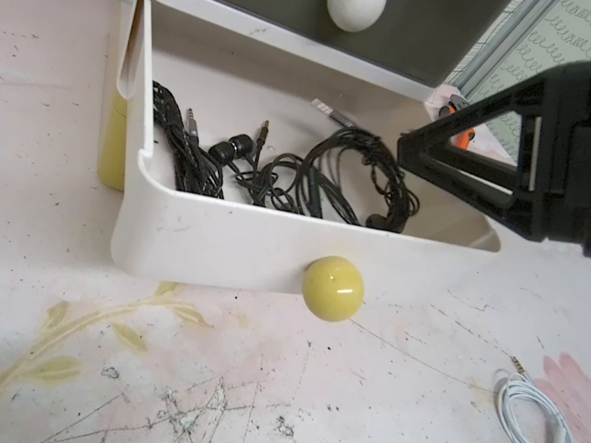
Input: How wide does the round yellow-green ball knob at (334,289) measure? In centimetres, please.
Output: 3 cm
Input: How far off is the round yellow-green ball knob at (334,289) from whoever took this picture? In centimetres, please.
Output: 19 cm
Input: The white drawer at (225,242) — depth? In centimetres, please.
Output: 18 cm
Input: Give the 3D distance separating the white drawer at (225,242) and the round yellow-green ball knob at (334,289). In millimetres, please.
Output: 54 mm
